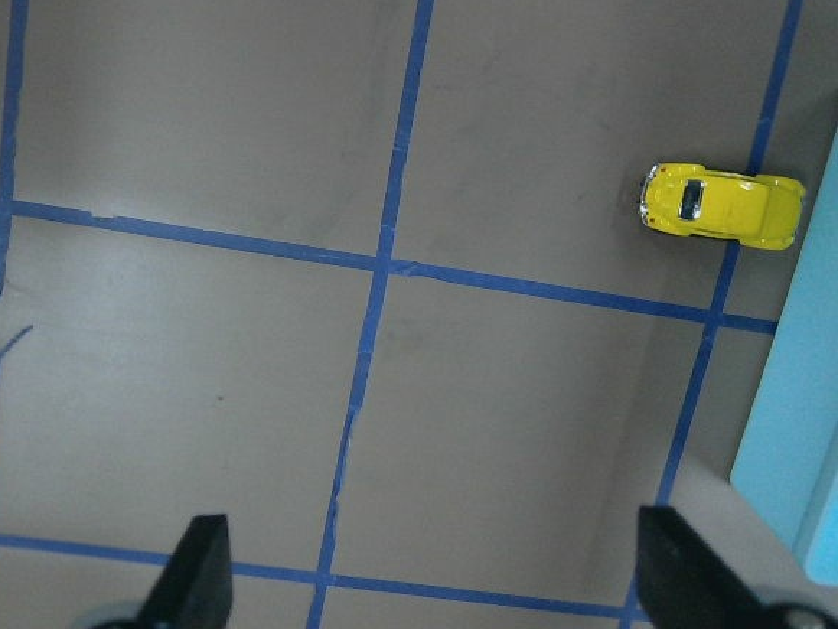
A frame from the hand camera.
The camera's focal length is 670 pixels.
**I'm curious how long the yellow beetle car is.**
4.1 inches

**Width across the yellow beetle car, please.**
1.6 inches

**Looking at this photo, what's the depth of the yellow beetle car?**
16.8 inches

